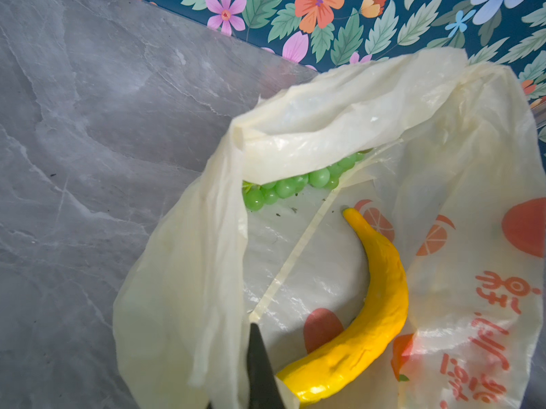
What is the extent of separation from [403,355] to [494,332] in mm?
63

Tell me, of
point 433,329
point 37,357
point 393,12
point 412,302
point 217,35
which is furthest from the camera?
point 393,12

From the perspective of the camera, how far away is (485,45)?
448 millimetres

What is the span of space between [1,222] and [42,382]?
9.6 cm

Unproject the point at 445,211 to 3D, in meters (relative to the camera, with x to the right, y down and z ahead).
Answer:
(0.166, 0.007, 0.242)

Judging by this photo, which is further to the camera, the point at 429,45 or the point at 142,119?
the point at 429,45

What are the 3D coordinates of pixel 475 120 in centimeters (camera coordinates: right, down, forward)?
(18.8, -7.4, 23.7)

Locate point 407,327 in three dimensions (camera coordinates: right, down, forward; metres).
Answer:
(0.112, 0.097, 0.205)

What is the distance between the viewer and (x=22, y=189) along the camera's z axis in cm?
14.1

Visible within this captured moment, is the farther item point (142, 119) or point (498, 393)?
point (142, 119)

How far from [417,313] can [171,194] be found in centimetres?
23.3

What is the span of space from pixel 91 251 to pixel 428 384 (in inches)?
10.24

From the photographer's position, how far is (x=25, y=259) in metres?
0.13

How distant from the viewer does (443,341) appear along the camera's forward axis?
0.630 ft

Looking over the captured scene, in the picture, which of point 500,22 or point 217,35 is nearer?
point 217,35

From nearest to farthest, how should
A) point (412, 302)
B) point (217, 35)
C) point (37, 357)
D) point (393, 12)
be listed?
point (37, 357) < point (412, 302) < point (217, 35) < point (393, 12)

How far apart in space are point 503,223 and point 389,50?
339 millimetres

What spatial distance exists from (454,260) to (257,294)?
0.585ft

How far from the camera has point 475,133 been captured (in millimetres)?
237

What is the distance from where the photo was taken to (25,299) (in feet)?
0.39

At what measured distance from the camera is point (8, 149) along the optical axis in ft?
0.48

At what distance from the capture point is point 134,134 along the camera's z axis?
0.20m

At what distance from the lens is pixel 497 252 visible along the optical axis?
20.7 centimetres
